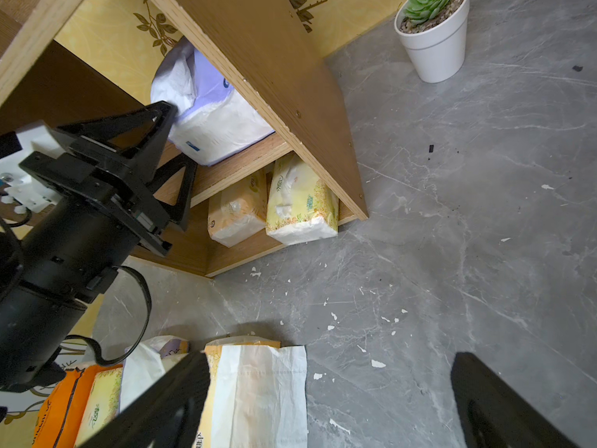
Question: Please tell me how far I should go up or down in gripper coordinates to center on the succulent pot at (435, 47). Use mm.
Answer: It's 120 mm up.

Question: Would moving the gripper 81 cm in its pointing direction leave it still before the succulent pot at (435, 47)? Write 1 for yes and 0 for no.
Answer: 0

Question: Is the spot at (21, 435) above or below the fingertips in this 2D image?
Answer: In the 2D image, the spot at (21, 435) is below the fingertips.

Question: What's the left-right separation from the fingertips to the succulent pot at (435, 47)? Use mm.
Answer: I'd say 141 mm right.

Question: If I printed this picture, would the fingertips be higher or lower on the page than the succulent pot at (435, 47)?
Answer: The fingertips are lower in the picture.

